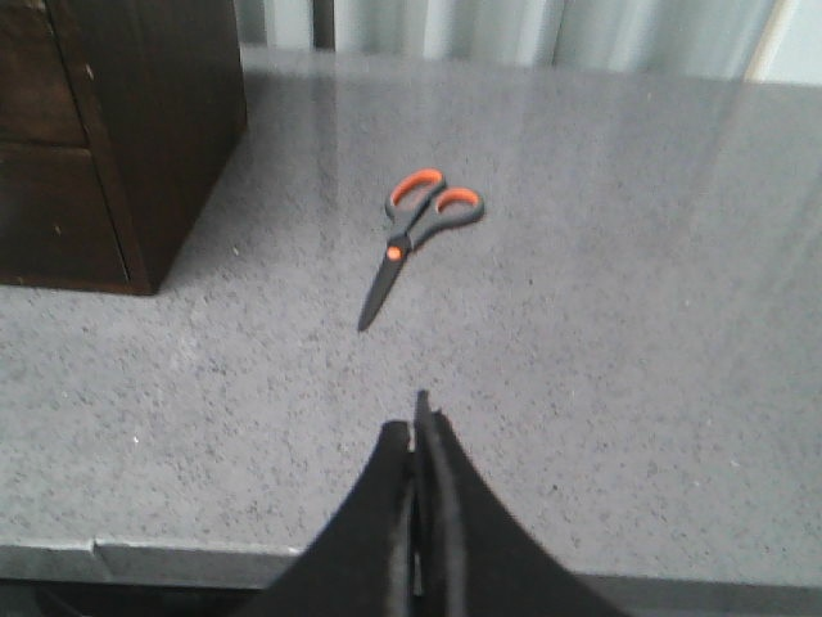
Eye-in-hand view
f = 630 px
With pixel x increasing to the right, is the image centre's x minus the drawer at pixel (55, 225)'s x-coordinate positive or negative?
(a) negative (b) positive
(b)
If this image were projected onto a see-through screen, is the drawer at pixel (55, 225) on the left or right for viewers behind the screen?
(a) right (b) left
(a)
